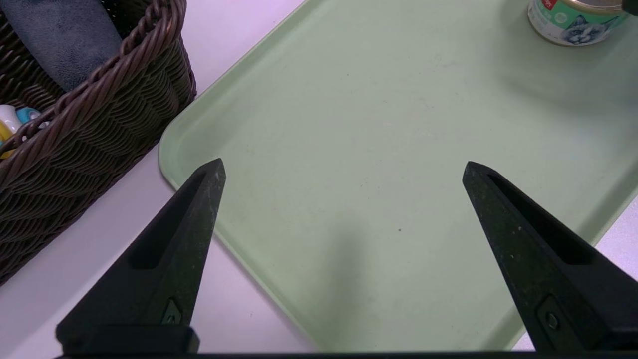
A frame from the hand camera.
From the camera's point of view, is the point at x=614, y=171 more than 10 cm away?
Yes
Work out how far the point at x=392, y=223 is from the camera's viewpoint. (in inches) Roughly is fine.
9 in
